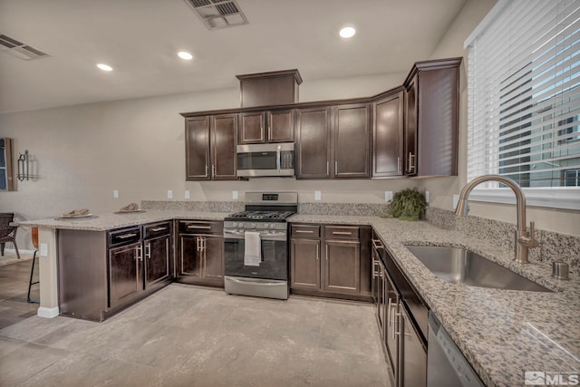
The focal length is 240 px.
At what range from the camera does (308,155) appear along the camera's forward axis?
3066 mm

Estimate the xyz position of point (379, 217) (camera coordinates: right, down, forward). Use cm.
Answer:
(114, 30, 304)

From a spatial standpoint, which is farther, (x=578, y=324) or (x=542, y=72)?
(x=542, y=72)

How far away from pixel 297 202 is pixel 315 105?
1315mm

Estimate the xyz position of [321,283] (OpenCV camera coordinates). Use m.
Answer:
(0.36, 1.04, 2.76)

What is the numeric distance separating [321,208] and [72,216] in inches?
117

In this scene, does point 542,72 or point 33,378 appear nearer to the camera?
point 542,72

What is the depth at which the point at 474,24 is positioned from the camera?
1838mm

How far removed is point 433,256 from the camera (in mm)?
1604

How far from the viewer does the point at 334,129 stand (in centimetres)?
297

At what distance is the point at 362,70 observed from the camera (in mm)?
3074

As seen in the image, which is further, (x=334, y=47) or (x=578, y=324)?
(x=334, y=47)

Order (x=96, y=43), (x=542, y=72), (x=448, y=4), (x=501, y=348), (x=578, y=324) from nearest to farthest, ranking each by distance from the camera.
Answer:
(x=501, y=348) < (x=578, y=324) < (x=542, y=72) < (x=448, y=4) < (x=96, y=43)

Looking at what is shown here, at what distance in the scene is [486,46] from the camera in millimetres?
1733

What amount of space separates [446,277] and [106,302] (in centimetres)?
298

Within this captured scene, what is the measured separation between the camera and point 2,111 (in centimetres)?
471

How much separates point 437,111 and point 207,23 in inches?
86.9

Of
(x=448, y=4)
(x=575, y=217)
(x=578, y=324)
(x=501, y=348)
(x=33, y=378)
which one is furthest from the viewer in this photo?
(x=448, y=4)

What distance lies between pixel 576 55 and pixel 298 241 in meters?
2.41

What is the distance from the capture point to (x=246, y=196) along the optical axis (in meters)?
3.51

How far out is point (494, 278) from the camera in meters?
1.24

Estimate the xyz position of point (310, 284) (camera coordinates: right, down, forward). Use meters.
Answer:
(0.24, 1.06, 2.79)

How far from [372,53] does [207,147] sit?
2402mm
